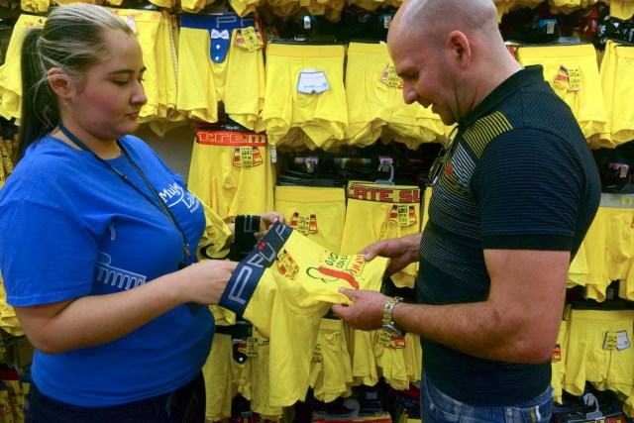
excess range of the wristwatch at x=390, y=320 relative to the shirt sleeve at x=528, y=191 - 220 mm
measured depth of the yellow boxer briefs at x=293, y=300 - 1243 mm
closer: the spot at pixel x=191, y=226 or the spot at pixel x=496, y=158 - the spot at pixel x=496, y=158
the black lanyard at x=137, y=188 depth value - 1209 mm
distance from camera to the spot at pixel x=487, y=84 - 1131 mm
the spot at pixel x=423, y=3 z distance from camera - 1114 mm
